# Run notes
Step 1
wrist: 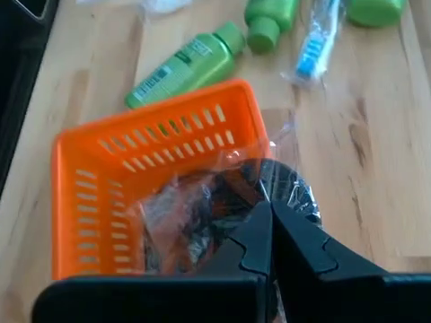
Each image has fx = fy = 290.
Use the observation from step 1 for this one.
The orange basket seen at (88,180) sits seven inches from the camera.
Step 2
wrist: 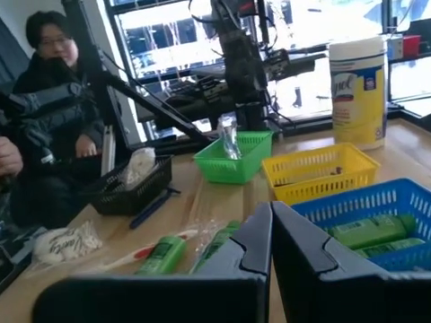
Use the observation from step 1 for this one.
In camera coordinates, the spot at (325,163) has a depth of seven inches.
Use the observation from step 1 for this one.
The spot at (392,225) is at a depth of six inches.
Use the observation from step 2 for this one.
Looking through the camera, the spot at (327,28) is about one hundred twenty-five inches away.
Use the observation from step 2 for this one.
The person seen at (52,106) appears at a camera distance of thirty-five inches.
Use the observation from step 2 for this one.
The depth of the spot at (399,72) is one hundred seventeen inches.
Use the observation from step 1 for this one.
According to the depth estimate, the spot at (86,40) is eleven inches from the camera.
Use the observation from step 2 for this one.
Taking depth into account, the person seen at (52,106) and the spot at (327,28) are one hundred twenty-five inches apart.
